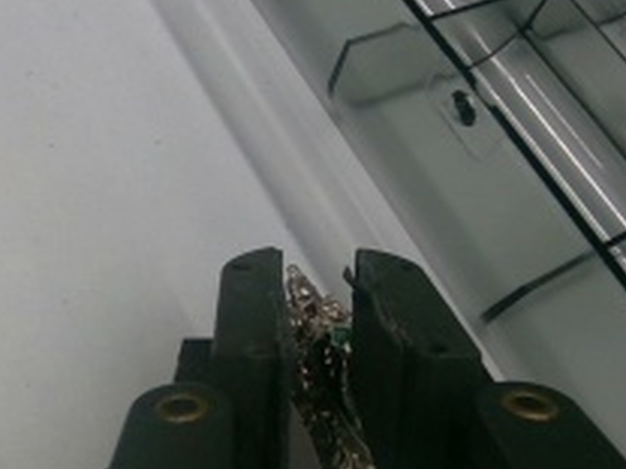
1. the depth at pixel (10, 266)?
About 0.120 m.
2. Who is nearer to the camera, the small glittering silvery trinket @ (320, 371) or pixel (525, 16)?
The small glittering silvery trinket @ (320, 371).
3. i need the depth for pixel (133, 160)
About 0.138 m.
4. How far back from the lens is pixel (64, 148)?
About 0.135 m.
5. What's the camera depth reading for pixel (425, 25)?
About 0.142 m.
